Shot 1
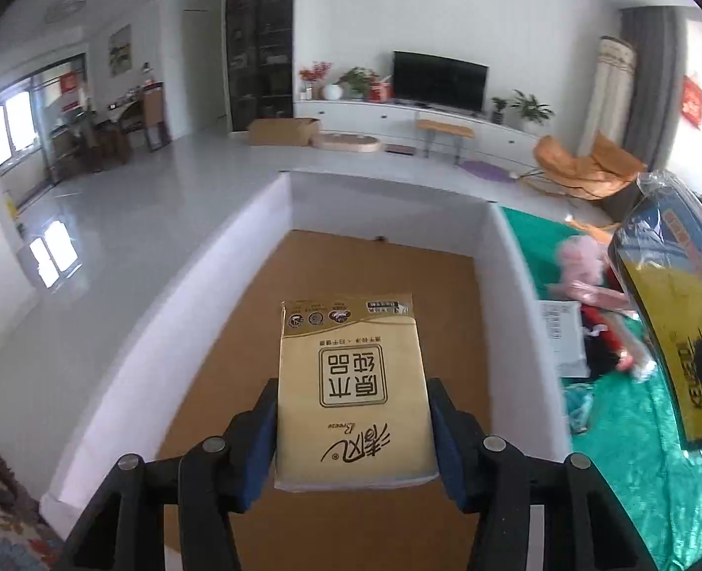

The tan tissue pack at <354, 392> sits 10.2 cm from the camera.
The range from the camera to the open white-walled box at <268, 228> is 41.0 cm.
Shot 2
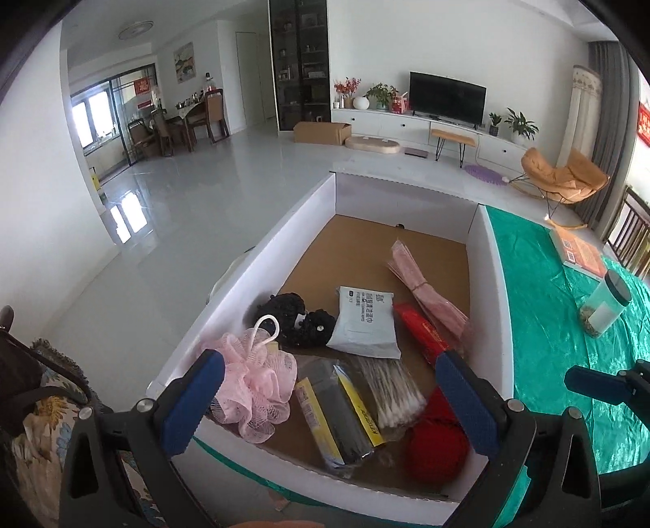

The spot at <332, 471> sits 18.7 cm from the camera.
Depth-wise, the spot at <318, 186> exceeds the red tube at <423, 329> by 13.3 cm.
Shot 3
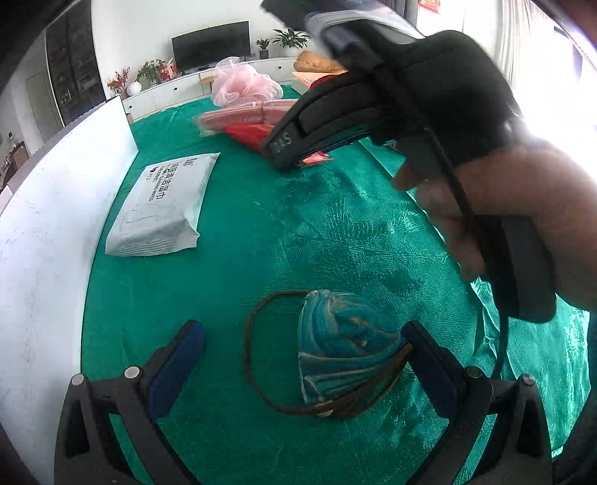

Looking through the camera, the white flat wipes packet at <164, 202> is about 14.5 cm away.
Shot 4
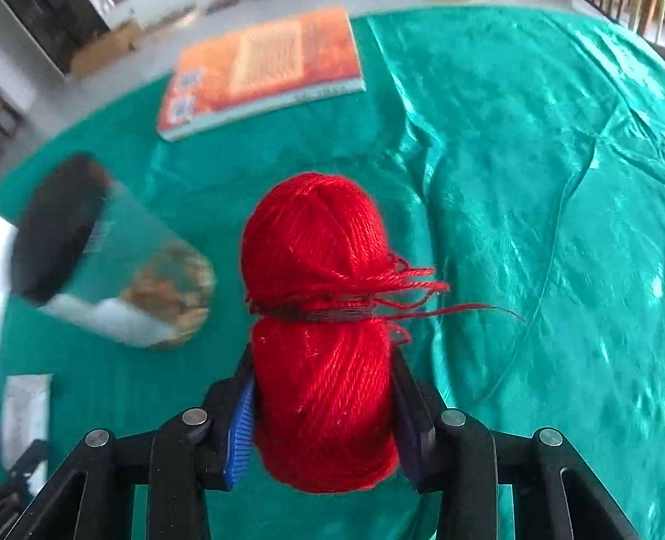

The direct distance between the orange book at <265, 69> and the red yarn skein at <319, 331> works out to 26.9 cm.
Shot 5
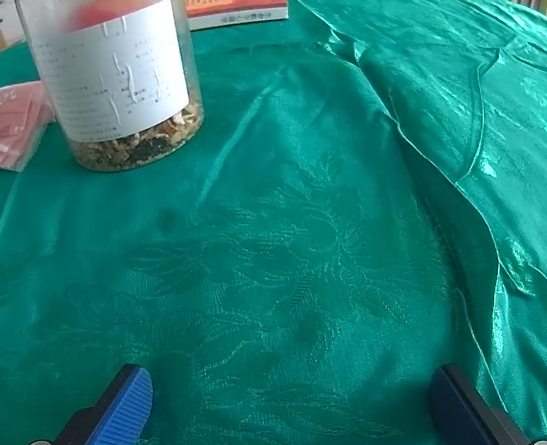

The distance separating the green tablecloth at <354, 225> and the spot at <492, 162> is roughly 9.4 cm.
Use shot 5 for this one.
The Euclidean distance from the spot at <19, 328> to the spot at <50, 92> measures 11.1 cm.
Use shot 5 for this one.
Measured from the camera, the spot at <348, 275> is 13.9 cm away.
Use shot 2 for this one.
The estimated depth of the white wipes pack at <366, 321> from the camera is 30.9 cm.
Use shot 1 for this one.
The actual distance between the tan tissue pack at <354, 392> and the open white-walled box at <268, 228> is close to 34.9 cm.
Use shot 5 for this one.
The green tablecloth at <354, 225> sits 15.5 cm from the camera.
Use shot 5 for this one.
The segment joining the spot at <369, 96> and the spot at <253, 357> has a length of 17.0 cm.
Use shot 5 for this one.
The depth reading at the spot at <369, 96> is 22.3 cm.
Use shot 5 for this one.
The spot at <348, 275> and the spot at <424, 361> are 4.2 cm apart.
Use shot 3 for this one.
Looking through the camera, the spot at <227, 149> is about 22.2 cm away.
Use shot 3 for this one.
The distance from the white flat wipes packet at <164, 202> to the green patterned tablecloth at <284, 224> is 9.2 cm.
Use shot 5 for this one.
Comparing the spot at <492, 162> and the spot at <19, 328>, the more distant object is the spot at <492, 162>.
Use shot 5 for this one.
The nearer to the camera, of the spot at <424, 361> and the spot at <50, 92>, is the spot at <424, 361>.
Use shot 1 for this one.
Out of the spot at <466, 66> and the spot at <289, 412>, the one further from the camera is the spot at <466, 66>.
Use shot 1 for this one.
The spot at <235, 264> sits 34.7 cm from the camera.
